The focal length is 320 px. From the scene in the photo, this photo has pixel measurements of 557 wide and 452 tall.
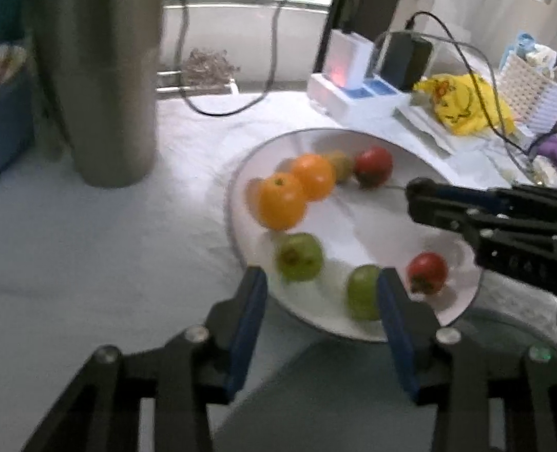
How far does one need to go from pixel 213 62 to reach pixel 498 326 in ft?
5.35

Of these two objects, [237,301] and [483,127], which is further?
[483,127]

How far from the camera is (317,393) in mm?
146

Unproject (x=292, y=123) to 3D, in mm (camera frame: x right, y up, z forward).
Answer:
(13, 101, 300)

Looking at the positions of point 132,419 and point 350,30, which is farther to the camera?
point 350,30

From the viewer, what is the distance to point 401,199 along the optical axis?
0.24 meters

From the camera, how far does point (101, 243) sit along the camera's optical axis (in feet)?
0.60

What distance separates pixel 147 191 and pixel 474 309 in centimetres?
25.0

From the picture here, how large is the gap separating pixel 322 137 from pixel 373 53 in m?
0.17

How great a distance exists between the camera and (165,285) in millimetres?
175

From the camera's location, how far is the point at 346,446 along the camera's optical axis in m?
0.13

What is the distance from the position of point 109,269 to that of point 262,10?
175.8 cm

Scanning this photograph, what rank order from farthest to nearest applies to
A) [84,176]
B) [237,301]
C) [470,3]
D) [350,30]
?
1. [470,3]
2. [350,30]
3. [84,176]
4. [237,301]

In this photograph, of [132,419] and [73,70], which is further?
[73,70]

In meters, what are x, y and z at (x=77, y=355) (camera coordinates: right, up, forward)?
(-0.111, -0.072, 0.135)

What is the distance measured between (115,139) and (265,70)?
1759mm

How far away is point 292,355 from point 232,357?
0.09m

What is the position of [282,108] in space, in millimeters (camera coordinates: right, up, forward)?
(3, 123, 314)

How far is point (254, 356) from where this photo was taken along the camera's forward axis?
0.16 metres

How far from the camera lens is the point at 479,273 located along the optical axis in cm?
17.2

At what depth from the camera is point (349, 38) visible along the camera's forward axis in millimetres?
272

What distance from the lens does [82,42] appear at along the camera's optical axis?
0.402ft

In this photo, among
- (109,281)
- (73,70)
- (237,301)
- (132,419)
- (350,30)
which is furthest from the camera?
(350,30)
